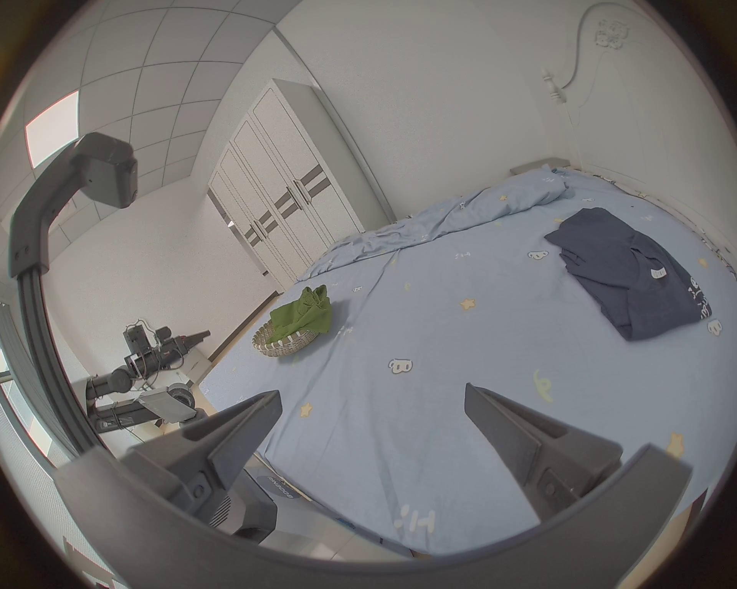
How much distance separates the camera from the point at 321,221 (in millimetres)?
1672

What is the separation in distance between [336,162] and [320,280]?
103.3 cm

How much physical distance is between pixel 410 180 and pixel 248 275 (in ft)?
10.38

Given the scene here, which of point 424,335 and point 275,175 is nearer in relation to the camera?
point 424,335

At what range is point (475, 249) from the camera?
0.57m

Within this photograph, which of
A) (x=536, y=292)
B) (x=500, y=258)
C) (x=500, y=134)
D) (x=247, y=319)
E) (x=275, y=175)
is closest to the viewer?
(x=536, y=292)

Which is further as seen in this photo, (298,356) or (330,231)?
(330,231)

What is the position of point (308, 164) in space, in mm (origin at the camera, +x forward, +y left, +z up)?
(1363, 464, 1029)

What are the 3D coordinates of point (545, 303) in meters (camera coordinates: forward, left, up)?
(0.293, -0.331, -0.015)

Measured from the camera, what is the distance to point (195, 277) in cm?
257.0

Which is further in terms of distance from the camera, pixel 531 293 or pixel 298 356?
pixel 298 356

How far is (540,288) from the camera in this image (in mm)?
323

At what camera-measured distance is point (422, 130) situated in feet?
4.31

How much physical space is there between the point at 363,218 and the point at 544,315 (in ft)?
4.95

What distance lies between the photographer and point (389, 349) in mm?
424

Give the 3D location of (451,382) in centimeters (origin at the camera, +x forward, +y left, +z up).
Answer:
(28.8, -13.4, -13.9)

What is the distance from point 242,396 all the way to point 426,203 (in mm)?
1927

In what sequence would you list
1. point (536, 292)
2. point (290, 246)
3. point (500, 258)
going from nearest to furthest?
point (536, 292) < point (500, 258) < point (290, 246)

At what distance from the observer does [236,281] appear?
10.276 feet

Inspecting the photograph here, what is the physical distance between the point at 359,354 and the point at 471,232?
1.963 feet

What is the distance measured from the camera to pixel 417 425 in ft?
0.84

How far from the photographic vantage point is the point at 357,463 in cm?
24.4

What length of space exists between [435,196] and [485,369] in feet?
5.77
